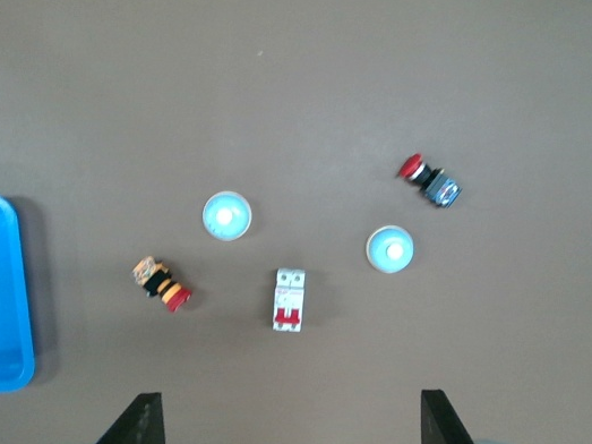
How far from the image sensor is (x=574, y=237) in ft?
1.951

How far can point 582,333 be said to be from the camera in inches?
23.69

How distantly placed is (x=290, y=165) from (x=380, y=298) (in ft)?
0.731

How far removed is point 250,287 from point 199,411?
19.6 centimetres

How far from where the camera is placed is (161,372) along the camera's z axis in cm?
62.0

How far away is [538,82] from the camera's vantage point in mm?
585

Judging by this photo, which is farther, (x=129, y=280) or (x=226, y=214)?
(x=129, y=280)

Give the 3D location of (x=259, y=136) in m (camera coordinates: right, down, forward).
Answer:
(-0.048, -0.115, 0.599)

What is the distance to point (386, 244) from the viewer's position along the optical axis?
0.571 meters

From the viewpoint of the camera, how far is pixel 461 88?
1.930 ft

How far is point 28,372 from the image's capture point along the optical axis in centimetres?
59.1

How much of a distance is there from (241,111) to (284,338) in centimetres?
31.7

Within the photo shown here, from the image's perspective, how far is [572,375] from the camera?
1.986ft

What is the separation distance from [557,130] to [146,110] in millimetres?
560

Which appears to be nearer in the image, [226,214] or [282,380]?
[226,214]

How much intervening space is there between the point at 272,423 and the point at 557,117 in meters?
0.588

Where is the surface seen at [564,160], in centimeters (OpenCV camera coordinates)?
(37.3, -8.6, 58.9)

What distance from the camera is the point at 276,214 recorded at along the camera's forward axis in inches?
23.82

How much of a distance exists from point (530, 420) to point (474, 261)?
0.256 meters

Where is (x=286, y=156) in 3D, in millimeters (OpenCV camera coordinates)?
(-12, -88, 600)
